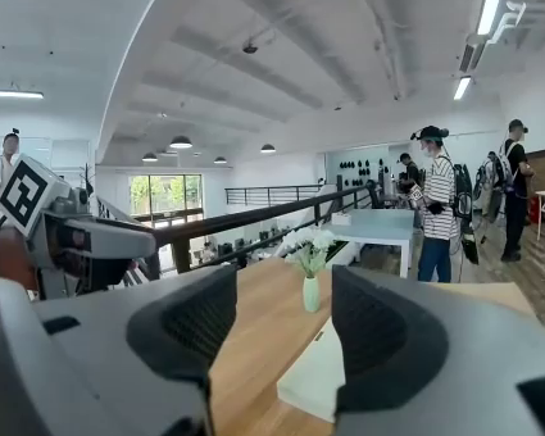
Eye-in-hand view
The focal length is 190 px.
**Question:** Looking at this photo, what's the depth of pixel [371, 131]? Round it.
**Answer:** 5.2 m

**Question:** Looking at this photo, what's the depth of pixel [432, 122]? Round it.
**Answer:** 3.9 m

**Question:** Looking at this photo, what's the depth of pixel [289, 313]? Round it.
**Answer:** 0.7 m

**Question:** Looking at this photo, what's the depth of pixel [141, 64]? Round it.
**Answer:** 1.0 m

